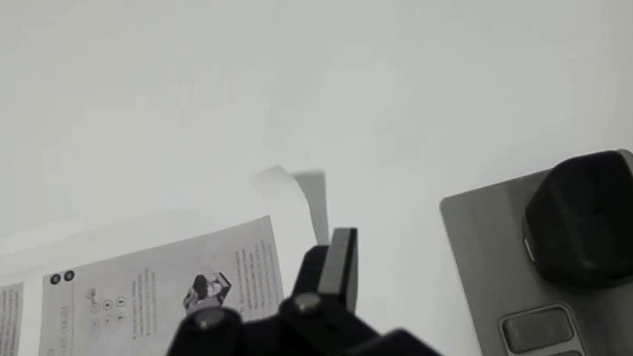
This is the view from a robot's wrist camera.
Find the real distance, not the image one, between point (79,45) and the grey metal socket at (486,245).
Answer: About 27 cm.
Compare the depth of the grey metal socket at (486,245) and the black plug at (589,221); which is closer to the camera?
Answer: The black plug, by the look of it.
Estimate, in the real 3D scene, the distance from point (55,123) to point (418,226).
Answer: My estimate is 22 cm.
